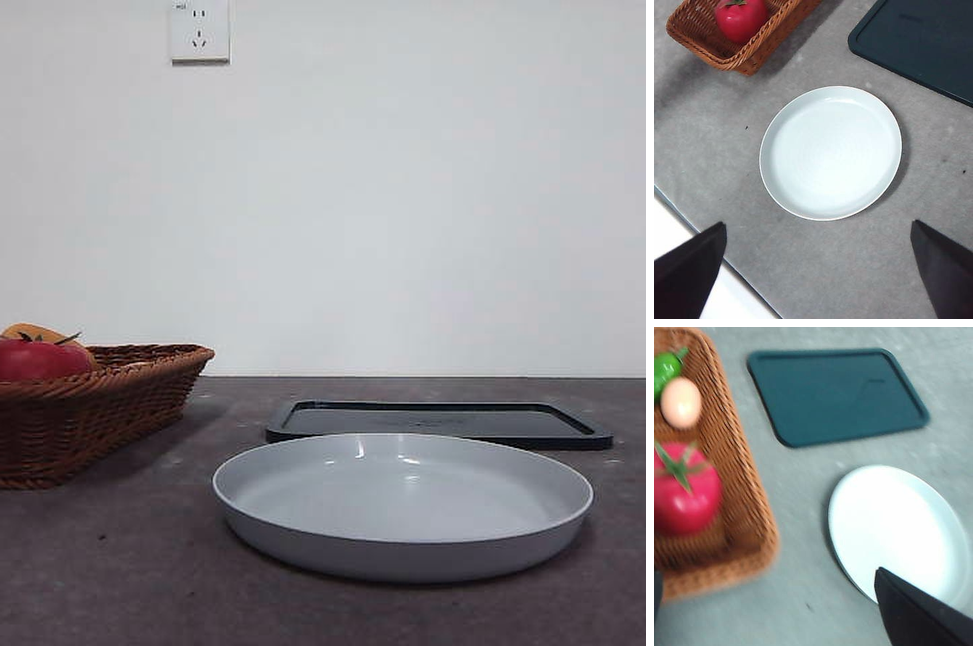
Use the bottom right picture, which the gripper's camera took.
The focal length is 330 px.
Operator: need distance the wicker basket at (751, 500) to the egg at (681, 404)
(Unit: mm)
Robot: about 134 millimetres
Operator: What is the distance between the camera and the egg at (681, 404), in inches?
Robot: about 13.9 inches
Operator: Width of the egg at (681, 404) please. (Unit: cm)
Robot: about 4.5 centimetres
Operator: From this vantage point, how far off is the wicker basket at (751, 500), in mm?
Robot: about 316 millimetres
